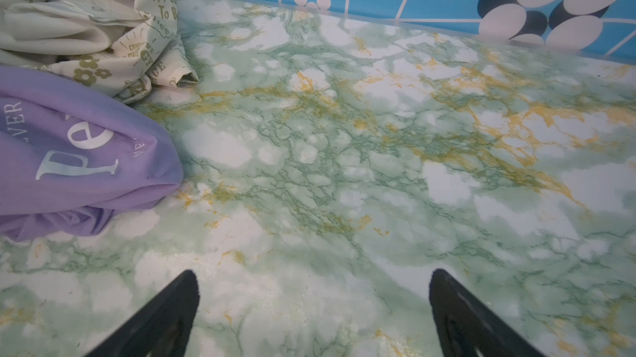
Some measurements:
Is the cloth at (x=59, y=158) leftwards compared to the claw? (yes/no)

Yes.

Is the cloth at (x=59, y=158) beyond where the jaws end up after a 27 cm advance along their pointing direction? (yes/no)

No.

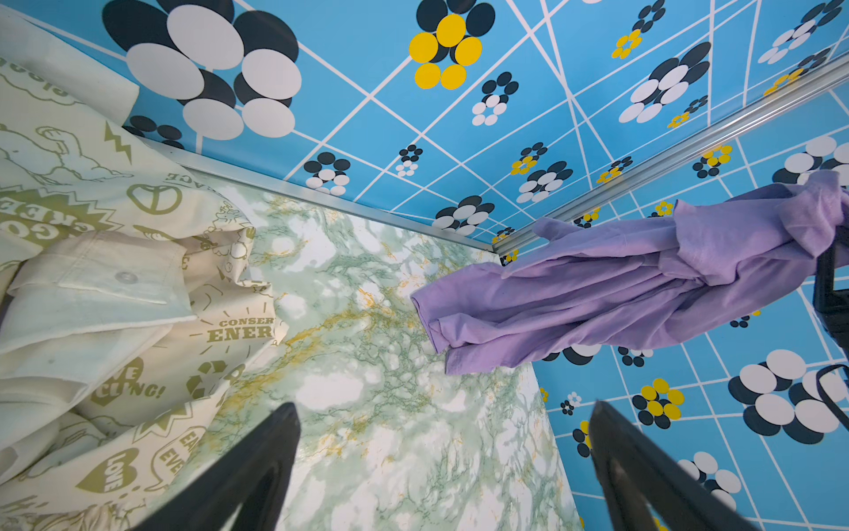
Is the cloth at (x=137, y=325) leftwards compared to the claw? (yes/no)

Yes.

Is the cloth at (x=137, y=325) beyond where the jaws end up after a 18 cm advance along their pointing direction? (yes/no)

No.

